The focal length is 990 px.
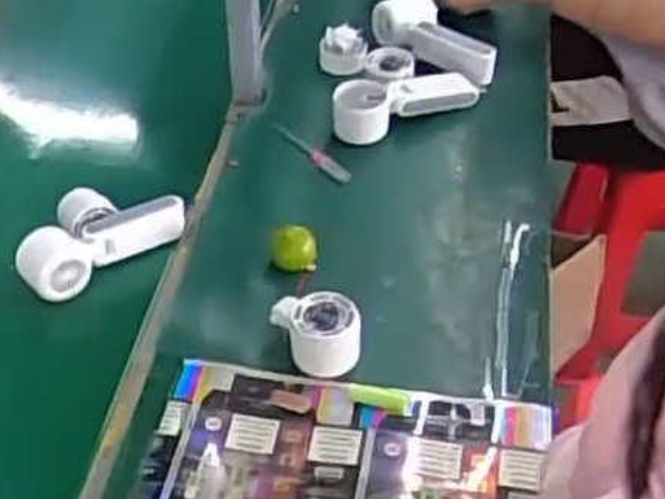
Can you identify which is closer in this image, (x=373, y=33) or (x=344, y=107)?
(x=344, y=107)

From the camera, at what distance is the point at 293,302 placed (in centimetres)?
83.7

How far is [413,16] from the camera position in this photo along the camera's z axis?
1.176m

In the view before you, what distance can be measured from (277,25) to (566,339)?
0.625 meters

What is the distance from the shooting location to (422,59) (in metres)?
1.136

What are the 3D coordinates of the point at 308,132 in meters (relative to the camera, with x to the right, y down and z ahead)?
(-0.026, -0.124, 1.061)

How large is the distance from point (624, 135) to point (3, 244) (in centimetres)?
87.5

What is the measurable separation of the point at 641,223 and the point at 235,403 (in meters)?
1.013

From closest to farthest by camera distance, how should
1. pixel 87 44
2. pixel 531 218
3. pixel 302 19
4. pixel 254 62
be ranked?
pixel 531 218
pixel 254 62
pixel 302 19
pixel 87 44

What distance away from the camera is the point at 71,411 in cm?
102.4

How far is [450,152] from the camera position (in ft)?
3.448

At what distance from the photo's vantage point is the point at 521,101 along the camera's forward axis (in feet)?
3.719

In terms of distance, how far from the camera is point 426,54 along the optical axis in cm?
114.0

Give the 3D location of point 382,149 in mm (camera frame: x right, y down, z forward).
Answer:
(51, -104, 1054)

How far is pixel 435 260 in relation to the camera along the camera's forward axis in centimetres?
93.4

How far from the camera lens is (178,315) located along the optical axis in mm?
882

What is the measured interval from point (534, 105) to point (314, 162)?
27.3 centimetres

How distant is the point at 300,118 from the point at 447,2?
0.803ft

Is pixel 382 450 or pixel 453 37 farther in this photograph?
pixel 453 37

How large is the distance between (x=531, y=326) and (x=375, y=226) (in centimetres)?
18.7

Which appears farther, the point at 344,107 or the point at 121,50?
the point at 121,50

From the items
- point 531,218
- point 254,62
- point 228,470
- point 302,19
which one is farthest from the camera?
point 302,19

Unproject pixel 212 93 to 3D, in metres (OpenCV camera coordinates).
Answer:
(-0.202, -0.261, 1.668)
